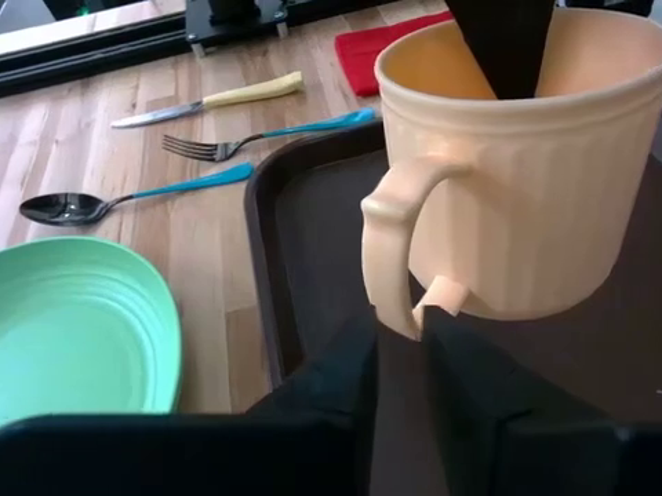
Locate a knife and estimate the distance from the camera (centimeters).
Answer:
(211,102), 49.9 centimeters

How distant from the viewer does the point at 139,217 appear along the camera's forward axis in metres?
0.419

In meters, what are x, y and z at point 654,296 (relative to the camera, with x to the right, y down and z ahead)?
(0.217, 0.033, 0.282)

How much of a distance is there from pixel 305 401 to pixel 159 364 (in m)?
0.274

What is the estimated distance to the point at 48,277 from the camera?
368 millimetres

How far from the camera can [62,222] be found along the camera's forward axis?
41.2 cm

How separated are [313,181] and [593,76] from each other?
0.905 ft

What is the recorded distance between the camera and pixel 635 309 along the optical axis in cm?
28.0

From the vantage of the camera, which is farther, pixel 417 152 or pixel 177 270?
pixel 177 270

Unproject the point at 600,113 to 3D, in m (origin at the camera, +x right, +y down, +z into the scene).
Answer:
(0.066, -0.033, 0.104)

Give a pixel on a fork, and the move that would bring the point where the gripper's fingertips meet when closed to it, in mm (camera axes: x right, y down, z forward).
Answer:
(258,138), offset (-90, -130, 346)

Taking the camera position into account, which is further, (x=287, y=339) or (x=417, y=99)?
(x=287, y=339)

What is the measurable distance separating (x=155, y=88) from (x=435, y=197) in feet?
1.677

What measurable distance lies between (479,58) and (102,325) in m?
0.316

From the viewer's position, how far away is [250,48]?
569 millimetres

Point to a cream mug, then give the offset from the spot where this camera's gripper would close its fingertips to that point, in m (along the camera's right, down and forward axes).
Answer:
(527, 166), offset (0.033, -0.041, 0.005)

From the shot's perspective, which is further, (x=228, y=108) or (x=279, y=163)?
(x=228, y=108)

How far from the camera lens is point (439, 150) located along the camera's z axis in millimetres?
122

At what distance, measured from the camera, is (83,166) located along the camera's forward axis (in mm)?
480

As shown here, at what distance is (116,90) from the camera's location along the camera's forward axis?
0.562m
